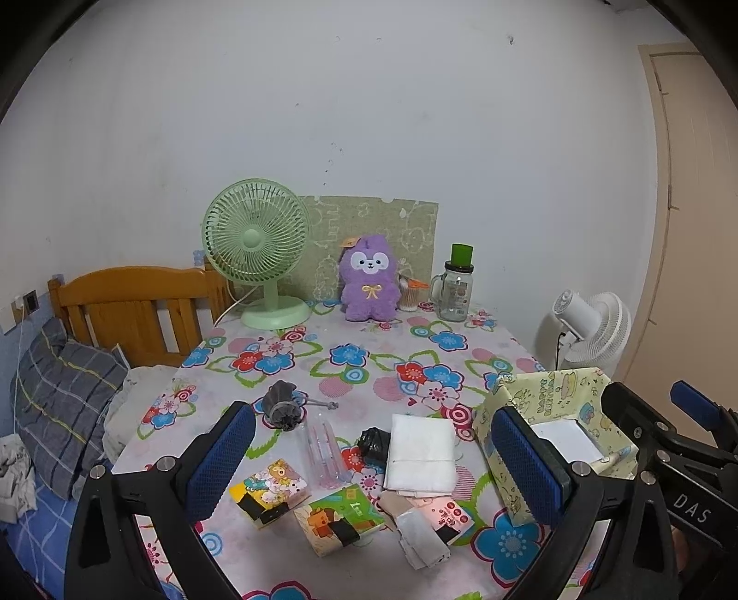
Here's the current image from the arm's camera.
Depth of the spot at [128, 345] minus depth of the grey drawstring pouch near [282, 406]? Give it in mm. A rough figure will do.
398 millimeters.
Estimate how far from the lens the rolled pale cloth near [422, 538] is. Give it in mm. A rough figure will do.
204 millimeters.
The cotton swab cup near [408, 296] closer than 400 millimeters to the lens? Reply YES or NO.
NO.
Report the point-to-point distance between the cotton swab cup near [408, 296] and the yellow fabric box near [549, 432]. Give it in mm. A rough figure will do.
480 millimeters.
What's the distance from my viewpoint to the green lid near [461, 255]? Give it in mm. A rough figure will do.
635 millimeters.
Please tell me the depth of the black crumpled bag near [374, 444] as seen from the camera. Give it in mm. A rough figure will do.
290 millimeters.
depth from camera for the purple plush toy near [369, 284]
Give it in mm. A rough figure will do.
652 millimeters.
Quick one: depth of the yellow fabric box near [549, 432]? Give it in mm. A rough figure will do.
328 millimeters.
